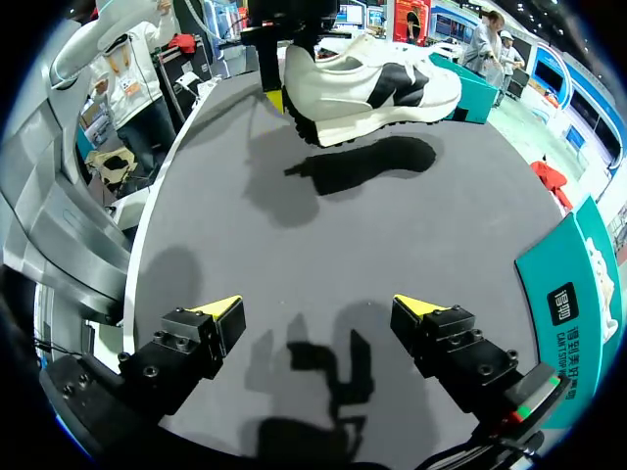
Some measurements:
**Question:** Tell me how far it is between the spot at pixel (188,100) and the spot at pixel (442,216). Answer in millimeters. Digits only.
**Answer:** 2164

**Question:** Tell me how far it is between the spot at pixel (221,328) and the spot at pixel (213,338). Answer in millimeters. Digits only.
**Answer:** 7

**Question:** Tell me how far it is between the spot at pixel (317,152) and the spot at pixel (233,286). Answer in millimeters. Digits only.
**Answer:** 265

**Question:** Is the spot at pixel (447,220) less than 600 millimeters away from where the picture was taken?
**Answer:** Yes

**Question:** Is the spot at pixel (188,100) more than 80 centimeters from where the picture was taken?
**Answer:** Yes

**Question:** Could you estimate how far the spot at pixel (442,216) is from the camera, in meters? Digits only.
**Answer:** 0.272

